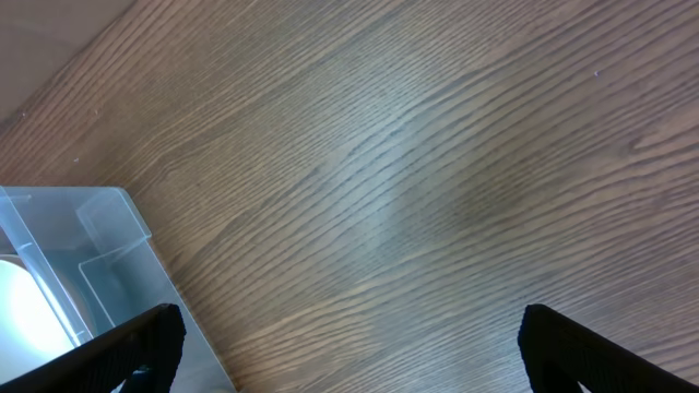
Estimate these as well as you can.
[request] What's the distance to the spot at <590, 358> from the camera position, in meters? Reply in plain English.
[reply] The z-distance from the camera to the spot at <590, 358> is 0.068 meters.
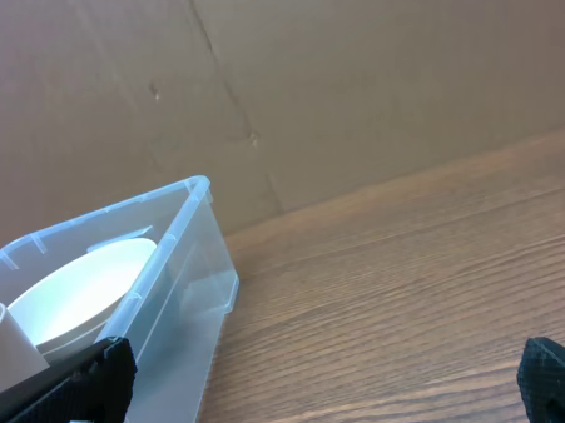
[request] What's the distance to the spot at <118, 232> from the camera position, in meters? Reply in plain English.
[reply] The z-distance from the camera to the spot at <118, 232> is 0.525 meters.
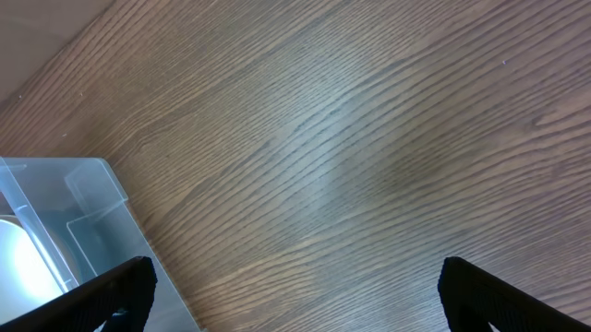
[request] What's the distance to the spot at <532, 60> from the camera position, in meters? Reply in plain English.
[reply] The z-distance from the camera to the spot at <532, 60> is 0.281 meters.
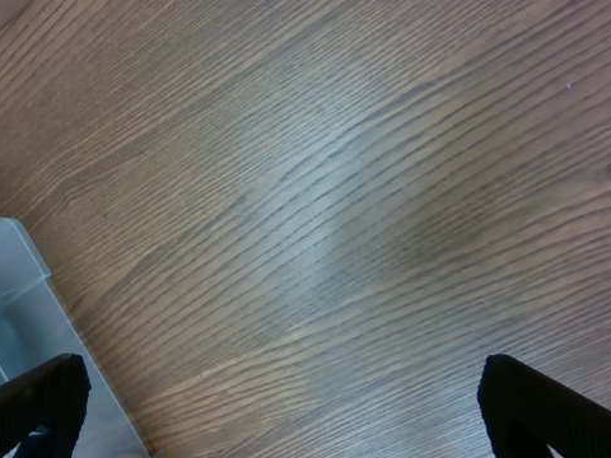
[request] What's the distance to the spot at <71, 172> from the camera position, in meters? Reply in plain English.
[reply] The z-distance from the camera to the spot at <71, 172> is 0.371 meters.
